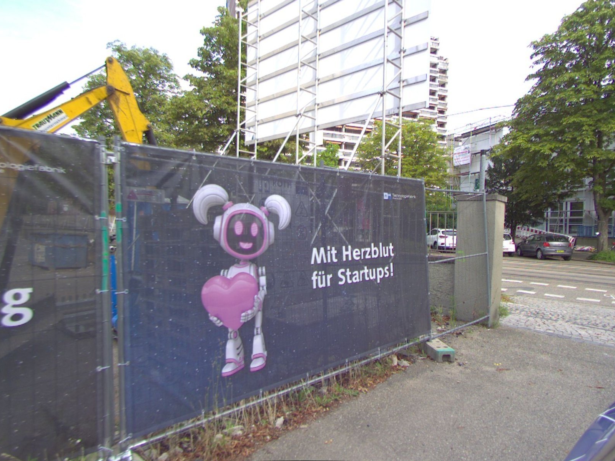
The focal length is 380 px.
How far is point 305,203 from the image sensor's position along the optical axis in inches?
132

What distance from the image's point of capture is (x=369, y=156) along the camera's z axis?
3205cm

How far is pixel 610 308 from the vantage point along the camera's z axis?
27.3 ft

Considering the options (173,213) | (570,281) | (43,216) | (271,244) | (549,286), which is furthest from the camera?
(570,281)

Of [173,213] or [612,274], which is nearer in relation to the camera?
[173,213]

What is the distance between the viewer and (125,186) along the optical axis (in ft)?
7.69

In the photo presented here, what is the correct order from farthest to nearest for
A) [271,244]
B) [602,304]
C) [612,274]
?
[612,274] → [602,304] → [271,244]

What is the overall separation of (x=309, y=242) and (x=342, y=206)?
506mm

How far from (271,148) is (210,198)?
499 inches

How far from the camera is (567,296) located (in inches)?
390

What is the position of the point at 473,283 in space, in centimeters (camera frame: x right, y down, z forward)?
(258, 79, 594)

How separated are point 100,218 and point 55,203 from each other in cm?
24

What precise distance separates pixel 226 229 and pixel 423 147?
2923 cm

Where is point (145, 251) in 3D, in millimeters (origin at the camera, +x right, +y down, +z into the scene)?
(-1018, 130, 2398)

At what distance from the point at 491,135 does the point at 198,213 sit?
138ft

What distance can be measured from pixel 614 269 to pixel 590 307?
394 inches

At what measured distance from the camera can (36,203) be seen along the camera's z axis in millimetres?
2041

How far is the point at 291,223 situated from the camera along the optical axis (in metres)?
3.27

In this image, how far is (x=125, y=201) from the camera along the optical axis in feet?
7.68

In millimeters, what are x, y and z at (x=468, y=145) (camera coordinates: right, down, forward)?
(17072, -8703, 40592)

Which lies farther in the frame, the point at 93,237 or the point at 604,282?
the point at 604,282

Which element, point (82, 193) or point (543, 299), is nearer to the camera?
point (82, 193)

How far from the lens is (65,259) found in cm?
210
